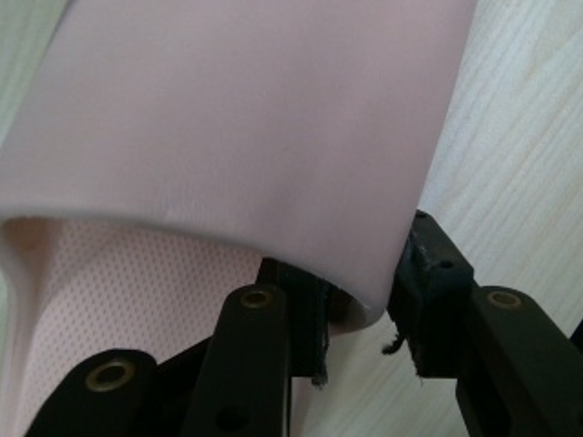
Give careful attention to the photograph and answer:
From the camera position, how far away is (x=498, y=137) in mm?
135

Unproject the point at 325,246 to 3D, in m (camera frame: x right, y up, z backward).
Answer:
(0.007, -0.006, -0.079)

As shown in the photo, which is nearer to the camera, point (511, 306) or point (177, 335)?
point (511, 306)

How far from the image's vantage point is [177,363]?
67mm

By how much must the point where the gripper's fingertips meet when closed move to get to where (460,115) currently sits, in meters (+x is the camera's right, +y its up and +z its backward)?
(0.041, 0.044, -0.023)

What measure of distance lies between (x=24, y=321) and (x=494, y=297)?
13.5 centimetres

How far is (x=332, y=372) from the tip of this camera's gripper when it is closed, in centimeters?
6.2

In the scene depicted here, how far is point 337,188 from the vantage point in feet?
0.267

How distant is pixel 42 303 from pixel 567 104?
188mm

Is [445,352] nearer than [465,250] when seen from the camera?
Yes

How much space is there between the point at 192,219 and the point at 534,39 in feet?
0.437

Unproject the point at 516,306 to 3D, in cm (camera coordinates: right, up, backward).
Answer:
(4.1, -1.6, -6.9)

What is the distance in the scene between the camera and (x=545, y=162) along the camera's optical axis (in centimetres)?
13.6

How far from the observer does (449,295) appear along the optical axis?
7.5 centimetres

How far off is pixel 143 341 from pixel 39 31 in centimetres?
11.2

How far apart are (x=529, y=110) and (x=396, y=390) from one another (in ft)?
0.376

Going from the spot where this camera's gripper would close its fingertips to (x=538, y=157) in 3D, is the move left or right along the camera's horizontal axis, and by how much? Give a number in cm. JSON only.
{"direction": "right", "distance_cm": 7.0}

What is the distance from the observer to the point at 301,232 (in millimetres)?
78

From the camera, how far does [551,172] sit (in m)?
0.136

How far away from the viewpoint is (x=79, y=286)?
0.128m

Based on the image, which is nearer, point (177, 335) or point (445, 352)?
point (445, 352)

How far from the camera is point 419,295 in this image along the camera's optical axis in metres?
0.077

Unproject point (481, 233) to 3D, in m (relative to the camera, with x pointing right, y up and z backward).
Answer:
(0.070, -0.006, -0.139)

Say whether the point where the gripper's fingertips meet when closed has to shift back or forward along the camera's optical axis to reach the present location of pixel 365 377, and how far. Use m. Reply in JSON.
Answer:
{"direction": "forward", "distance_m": 0.036}

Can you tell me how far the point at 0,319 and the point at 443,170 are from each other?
17.2cm
